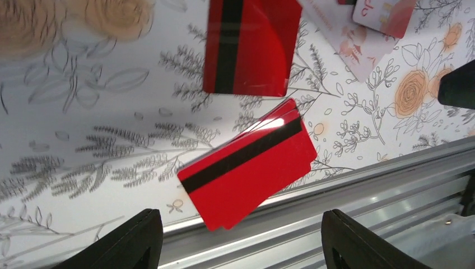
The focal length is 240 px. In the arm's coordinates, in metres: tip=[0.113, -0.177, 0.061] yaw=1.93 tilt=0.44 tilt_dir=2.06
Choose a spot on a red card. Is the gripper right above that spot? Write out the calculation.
Red card: pixel (231, 179)
Spot straight below the gripper: (202, 160)
Gap right in the image ≈ 0.017 m
Gap up in the image ≈ -0.017 m
Image right, in the arm's axes = (cos(yaw), sin(yaw)) = (cos(1.93), sin(1.93)) = (-0.352, 0.936)
Image up, in the arm's axes = (-sin(yaw), cos(yaw)) = (-0.936, -0.352)
Move = gap right × image right + gap up × image up = 0.017 × (-0.352, 0.936) + (-0.017) × (-0.936, -0.352) = (0.010, 0.022) m
New position = tip + move = (0.113, -0.177) + (0.010, 0.022) = (0.123, -0.155) m
Distance to move = √(0.010² + 0.022²) = 0.024 m
Lined up (within 0.02 m)? 0.024 ≥ 0.02, so no
